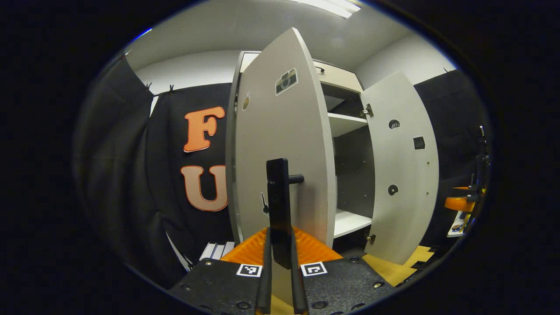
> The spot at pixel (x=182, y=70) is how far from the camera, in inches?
About 7.3 inches.
